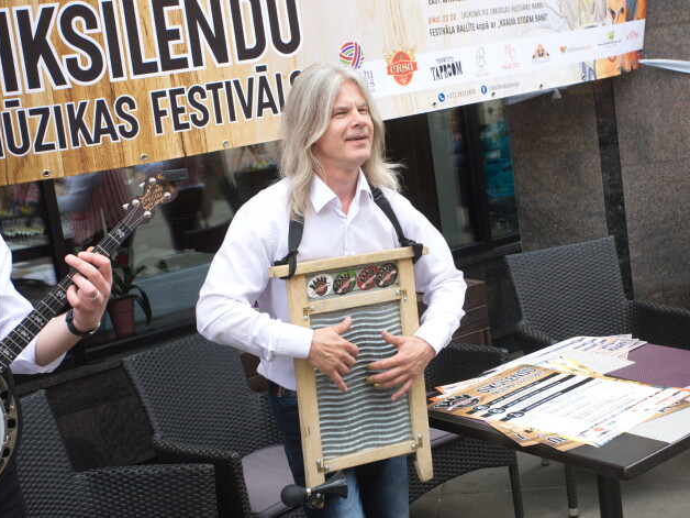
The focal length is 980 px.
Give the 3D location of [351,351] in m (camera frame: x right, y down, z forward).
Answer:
(0.02, 0.26, 2.74)

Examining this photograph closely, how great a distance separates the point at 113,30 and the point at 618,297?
286cm

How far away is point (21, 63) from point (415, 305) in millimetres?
1660

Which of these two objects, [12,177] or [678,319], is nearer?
[12,177]

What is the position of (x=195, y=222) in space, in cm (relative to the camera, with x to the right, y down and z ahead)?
(-92, -22, 601)

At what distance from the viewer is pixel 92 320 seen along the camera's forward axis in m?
2.44

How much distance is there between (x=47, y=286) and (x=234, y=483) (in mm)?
2357

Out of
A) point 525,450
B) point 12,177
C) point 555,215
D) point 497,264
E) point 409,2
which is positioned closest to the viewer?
point 525,450

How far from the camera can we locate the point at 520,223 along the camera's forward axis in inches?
238

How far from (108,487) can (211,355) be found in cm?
77

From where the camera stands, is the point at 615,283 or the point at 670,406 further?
the point at 615,283

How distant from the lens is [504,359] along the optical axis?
4110 millimetres

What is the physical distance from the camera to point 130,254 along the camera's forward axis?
570 centimetres

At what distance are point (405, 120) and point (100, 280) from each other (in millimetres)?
4923

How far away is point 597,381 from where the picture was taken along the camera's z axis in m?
3.13

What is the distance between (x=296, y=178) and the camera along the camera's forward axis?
2876mm

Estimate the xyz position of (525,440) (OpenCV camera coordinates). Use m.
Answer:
(0.50, 0.50, 2.70)

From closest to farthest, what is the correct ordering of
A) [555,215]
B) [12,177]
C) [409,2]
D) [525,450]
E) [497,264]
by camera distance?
[525,450] < [12,177] < [409,2] < [555,215] < [497,264]

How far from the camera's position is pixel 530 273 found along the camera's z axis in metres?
4.86

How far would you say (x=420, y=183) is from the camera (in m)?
7.19

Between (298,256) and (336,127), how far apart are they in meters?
0.39

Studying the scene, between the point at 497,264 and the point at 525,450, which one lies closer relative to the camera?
the point at 525,450

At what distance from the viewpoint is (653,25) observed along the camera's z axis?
5555mm
